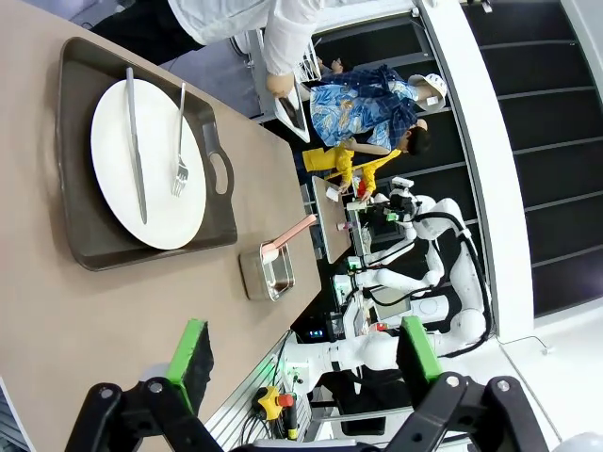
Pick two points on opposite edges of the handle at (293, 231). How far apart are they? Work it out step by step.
Actual size ≈ 10.6 cm
Edges: (274, 245), (315, 216)
Size in pixels = √((315 - 274)² + (245 - 216)²) = 50 px
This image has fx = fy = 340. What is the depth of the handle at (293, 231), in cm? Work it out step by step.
Distance from the camera = focal length · actual size / size in pixels = 340 · 10.6 / 50 = 72.1 cm
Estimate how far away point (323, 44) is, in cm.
461.5
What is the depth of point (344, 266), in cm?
260.2
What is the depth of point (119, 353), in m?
0.34
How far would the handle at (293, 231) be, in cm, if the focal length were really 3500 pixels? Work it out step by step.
Distance from the camera = focal length · actual size / size in pixels = 3500 · 10.6 / 50 = 742.0 cm
